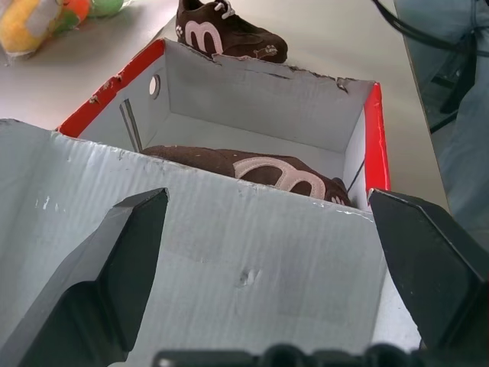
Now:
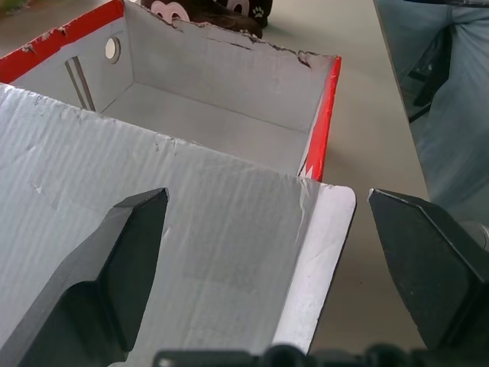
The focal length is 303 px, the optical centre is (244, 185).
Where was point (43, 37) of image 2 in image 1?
[104, 87]
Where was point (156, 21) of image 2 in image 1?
[197, 58]
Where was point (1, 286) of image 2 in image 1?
hidden
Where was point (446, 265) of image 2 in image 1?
on the gripper
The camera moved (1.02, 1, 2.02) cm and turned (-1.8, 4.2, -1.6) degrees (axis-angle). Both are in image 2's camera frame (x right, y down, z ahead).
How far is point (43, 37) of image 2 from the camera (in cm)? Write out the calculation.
In image 1: (104, 87)
Lens distortion: small
With the camera's turn undone = (104, 87) rotated by (1.8, -4.2, 1.6) degrees = (77, 68)
Disparity in x = 77 - 43 = 34 px
Pixels from centre = 77 - 244 = -167 px
Depth = (focal length * move right - pixels from centre * move ahead) / disparity = (303 * 1.02 - (-167) * 2.02) / 34 = (309.06 - (-337.34)) / 34 = 646.4 / 34 = 19.0 cm
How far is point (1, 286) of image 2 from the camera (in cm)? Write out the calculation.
In image 1: hidden, so can't triangulate
Estimated depth: about 12.4 cm
